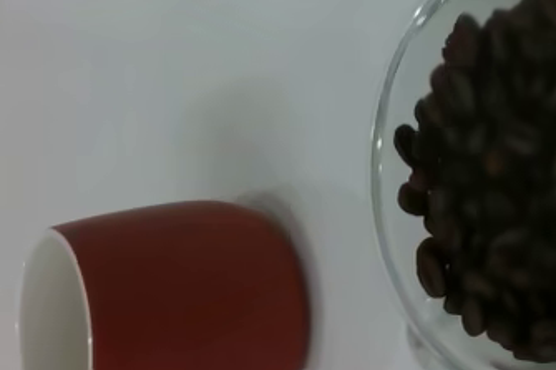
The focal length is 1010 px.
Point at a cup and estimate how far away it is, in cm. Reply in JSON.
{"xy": [165, 316], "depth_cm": 34.5}
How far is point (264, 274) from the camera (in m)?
0.372
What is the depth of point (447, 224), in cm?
21.8
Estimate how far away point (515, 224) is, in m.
0.207
